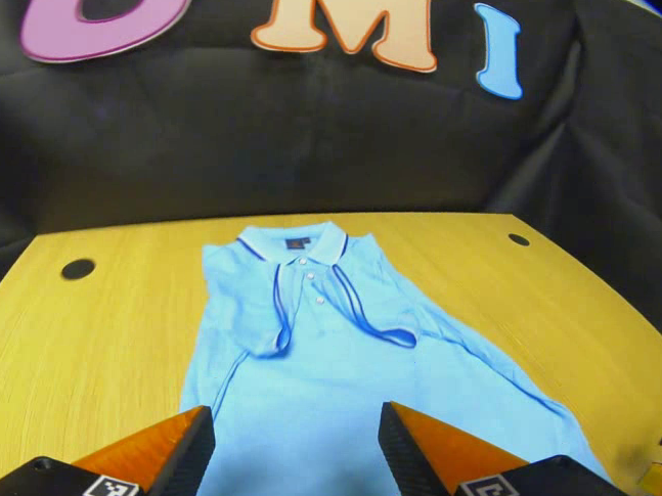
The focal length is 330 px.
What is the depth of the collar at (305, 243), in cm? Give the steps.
Physical size ≈ 14.3 cm
Edge pixels: (241, 243), (346, 243)
Size in pixels = 346 − 241 = 105 px
Distance from the camera = focal length × physical size / size in pixels = 330 × 14.3 / 105 = 44.9 cm
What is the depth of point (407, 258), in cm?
46.0
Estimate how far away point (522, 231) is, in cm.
62.2
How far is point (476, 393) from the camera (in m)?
0.258
